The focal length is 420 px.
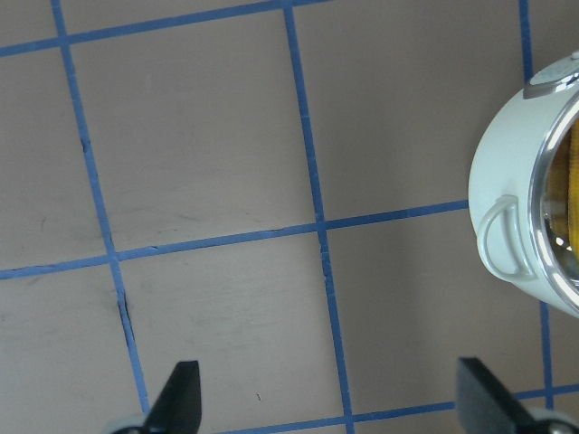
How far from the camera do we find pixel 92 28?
0.439 metres

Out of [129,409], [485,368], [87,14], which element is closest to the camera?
[485,368]

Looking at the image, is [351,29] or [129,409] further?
[129,409]

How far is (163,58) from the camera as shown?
0.443 m

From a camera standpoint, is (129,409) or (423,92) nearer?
(423,92)

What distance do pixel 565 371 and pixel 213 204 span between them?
45.5 centimetres

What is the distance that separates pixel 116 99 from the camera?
1.476 feet

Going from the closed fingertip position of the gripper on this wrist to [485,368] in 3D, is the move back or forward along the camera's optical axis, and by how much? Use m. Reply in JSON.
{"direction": "back", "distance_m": 0.026}

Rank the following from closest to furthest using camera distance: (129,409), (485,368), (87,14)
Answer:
(485,368), (87,14), (129,409)

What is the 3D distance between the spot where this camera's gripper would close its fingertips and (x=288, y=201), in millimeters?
313

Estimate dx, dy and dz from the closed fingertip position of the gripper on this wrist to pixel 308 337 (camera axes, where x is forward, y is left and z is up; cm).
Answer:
(32.7, -0.6, -8.3)

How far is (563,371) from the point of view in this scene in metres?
0.490

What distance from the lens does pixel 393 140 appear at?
0.454m

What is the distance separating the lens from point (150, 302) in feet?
1.584

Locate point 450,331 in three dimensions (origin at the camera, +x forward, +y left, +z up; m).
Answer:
(0.484, -0.182, -0.133)

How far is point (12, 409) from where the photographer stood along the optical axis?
1.656 feet

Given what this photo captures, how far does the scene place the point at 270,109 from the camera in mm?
450

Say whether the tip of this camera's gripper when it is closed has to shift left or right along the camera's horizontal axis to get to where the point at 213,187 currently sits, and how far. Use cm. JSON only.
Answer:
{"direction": "left", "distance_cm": 10.0}

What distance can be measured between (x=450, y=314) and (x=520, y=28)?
31.8 cm

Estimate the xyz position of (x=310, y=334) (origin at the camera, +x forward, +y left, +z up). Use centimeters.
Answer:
(48.6, -2.0, -13.7)

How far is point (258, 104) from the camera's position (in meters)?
0.449

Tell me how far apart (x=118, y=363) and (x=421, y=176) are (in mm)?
411

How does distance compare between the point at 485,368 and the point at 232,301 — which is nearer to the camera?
the point at 485,368

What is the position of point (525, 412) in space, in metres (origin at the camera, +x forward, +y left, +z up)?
(0.111, -0.062, -0.053)

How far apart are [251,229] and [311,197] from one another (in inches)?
3.02

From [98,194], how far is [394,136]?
0.333 metres

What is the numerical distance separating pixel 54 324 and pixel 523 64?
0.598 meters
